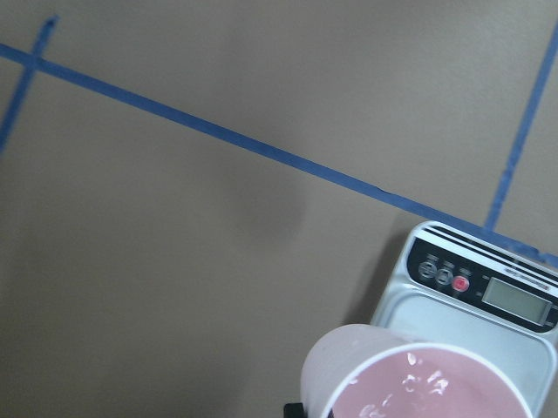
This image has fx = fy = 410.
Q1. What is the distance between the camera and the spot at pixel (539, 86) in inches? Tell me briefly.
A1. I'd say 13.3 in.

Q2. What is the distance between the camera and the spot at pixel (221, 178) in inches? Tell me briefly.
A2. I'd say 12.6 in.

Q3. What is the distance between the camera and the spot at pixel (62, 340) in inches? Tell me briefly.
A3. I'd say 12.4 in.

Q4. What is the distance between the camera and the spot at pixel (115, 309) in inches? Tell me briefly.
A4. I'd say 12.5 in.

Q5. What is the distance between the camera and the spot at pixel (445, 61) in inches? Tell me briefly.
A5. I'd say 13.1 in.

